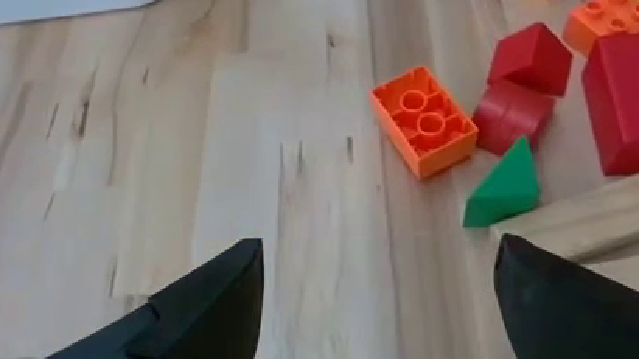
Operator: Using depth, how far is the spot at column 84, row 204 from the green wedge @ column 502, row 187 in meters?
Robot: 0.21 m
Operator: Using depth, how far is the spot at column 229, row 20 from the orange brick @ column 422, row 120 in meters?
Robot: 0.16 m
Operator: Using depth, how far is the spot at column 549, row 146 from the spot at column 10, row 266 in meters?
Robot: 0.28 m
